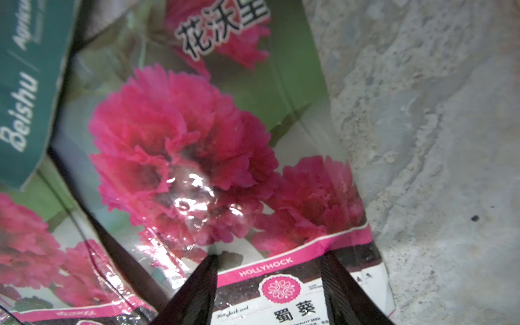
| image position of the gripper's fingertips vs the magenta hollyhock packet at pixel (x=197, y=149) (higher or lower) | Lower. |
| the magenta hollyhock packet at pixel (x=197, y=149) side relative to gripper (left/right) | Left. |
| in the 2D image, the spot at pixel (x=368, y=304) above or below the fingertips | Below. |
